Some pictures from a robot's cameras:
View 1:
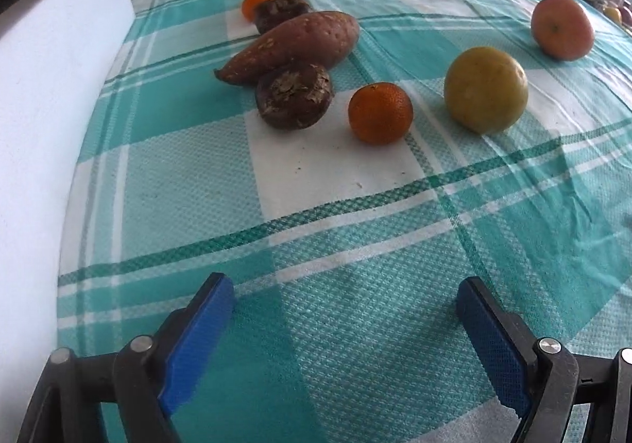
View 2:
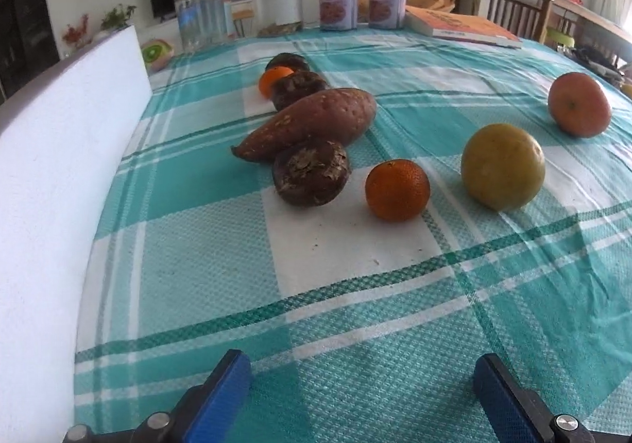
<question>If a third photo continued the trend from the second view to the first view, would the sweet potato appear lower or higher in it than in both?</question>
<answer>higher</answer>
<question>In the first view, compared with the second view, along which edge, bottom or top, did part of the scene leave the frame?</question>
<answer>top</answer>
